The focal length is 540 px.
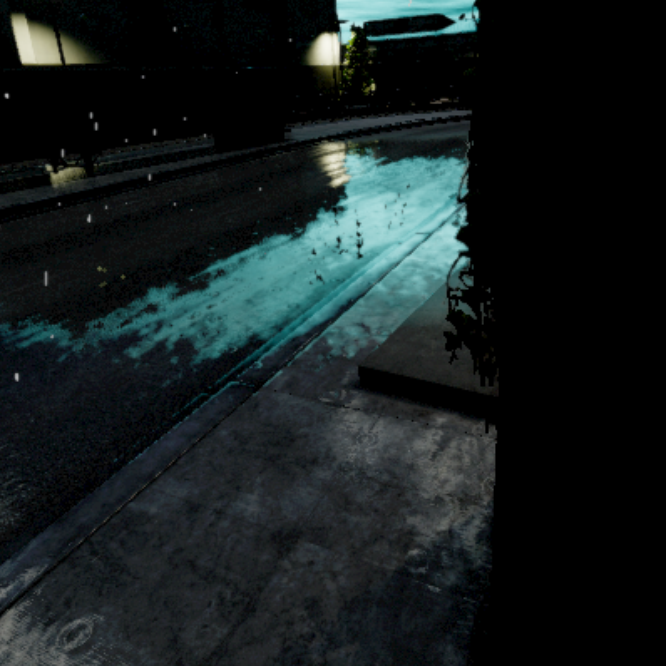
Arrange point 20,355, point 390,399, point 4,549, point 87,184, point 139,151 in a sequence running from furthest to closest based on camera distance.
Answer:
point 139,151 > point 87,184 > point 20,355 > point 390,399 > point 4,549

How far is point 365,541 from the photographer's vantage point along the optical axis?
140 inches

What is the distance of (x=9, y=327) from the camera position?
25.6ft

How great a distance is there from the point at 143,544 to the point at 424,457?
2017 millimetres

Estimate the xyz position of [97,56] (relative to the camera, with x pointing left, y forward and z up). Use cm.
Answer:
(1755, 3869, 2081)

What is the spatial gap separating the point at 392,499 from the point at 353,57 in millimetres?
68573

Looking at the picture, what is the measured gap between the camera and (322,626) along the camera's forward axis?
308 centimetres

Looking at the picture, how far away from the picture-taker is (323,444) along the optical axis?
4.46 meters

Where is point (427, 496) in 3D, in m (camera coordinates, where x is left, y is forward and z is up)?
(-0.66, 3.85, -1.10)

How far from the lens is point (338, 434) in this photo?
4.56 meters

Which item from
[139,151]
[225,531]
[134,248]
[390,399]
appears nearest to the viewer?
[225,531]

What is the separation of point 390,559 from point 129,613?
150cm

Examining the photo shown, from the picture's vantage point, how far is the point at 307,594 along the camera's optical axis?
3.26 meters

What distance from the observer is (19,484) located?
4759 mm

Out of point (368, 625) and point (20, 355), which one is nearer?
point (368, 625)

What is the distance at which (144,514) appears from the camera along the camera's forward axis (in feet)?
12.9

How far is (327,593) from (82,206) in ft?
49.6

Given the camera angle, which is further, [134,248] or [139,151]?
[139,151]

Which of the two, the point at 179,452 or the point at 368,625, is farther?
the point at 179,452

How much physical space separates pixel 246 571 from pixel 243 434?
138 cm

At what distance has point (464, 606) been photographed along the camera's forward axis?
3101 millimetres

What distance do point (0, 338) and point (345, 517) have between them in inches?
235

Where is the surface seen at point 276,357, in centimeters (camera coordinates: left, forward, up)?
(58, 579, -22)
